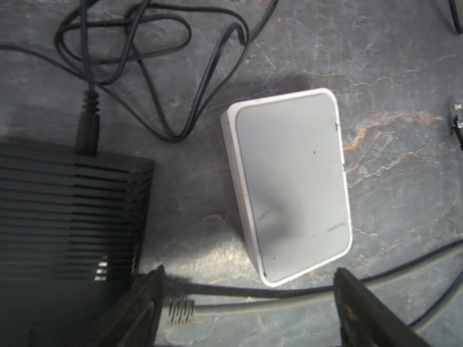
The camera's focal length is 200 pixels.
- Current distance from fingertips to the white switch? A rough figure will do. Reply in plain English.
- Looks like 6 centimeters.
